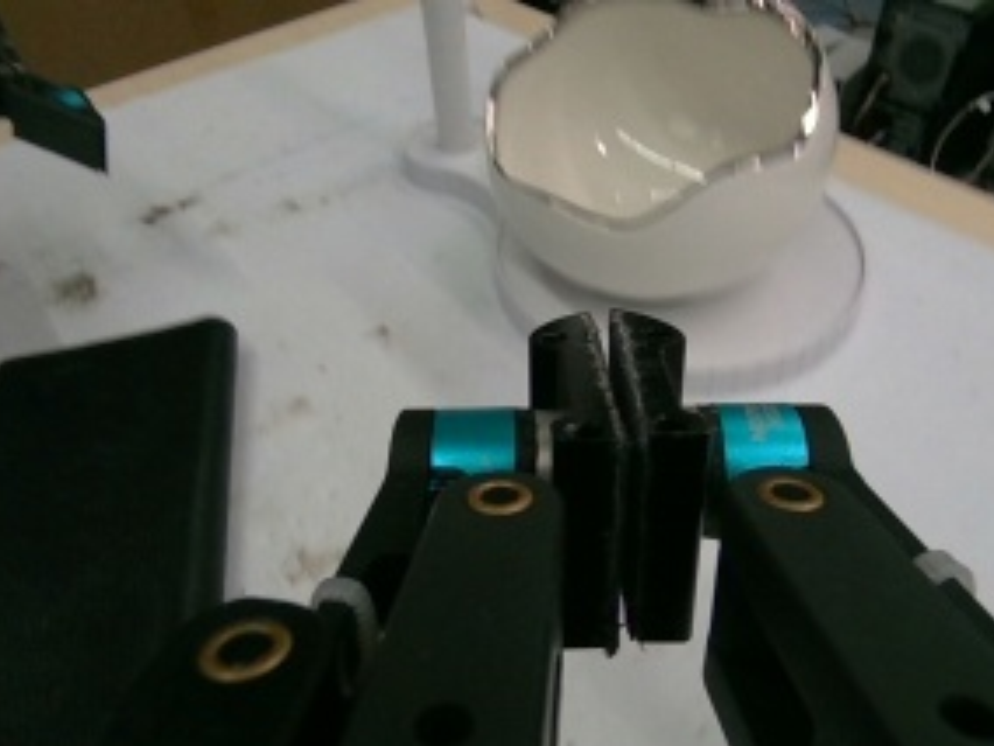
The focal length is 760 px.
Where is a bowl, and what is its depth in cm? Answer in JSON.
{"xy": [666, 103], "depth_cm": 33.9}
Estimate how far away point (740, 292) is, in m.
0.32
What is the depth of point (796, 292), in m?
0.32
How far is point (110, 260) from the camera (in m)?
0.38
